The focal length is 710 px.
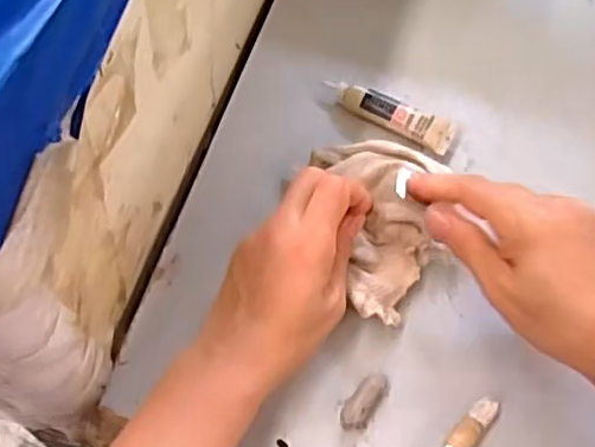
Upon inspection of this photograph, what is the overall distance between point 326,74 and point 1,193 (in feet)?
1.08

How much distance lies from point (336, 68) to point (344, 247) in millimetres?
172

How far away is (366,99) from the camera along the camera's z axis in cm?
47.9

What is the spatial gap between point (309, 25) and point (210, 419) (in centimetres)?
31.1

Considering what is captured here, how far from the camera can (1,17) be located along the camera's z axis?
0.21m

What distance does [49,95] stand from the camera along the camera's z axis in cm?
22.6

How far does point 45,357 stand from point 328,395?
16.4cm

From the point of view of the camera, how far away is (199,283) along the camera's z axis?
1.372 ft

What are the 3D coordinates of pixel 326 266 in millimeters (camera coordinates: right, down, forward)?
(15, 22, 369)

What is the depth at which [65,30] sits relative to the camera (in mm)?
229

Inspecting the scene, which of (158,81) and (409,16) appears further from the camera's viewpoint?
(409,16)

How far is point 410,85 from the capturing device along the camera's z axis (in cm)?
50.2

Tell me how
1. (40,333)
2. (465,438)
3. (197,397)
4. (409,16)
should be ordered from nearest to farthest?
(40,333)
(197,397)
(465,438)
(409,16)

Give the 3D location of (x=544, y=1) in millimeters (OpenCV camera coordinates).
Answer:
(192, -172, 556)

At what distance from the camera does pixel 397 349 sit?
0.41 metres

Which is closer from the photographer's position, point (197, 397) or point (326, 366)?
point (197, 397)

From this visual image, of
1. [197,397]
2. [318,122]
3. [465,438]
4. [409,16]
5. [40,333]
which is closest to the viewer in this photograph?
[40,333]

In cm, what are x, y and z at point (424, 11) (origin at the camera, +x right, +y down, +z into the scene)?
(9.6, -15.9, 54.0)

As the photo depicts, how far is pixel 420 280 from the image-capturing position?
429mm

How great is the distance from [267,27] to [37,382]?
318 millimetres

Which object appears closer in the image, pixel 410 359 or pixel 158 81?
pixel 158 81

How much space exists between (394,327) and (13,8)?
27.2 cm

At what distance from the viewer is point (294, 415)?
384 mm
